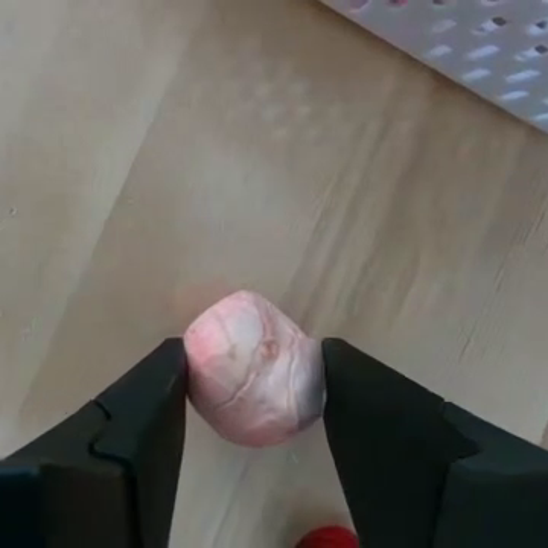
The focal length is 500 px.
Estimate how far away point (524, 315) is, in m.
0.135
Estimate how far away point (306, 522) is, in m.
0.128
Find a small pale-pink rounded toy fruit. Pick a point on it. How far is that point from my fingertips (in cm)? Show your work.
Where the fingertips would meet: pixel (262, 364), depth ~ 11.0 cm
Small pale-pink rounded toy fruit: pixel (251, 352), depth ~ 9.6 cm
Ahead = object depth - fingertip depth = 9.6 - 11.0 = -1.4 cm
Right of the fingertips ~ -0.3 cm
Down from the fingertips ~ -0.5 cm
Straight-line distance = sqrt(ahead**2 + right**2 + down**2) = sqrt((-1.4)**2 + (-0.3)**2 + (-0.5)**2) = 1.5 cm
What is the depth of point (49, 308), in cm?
11.3
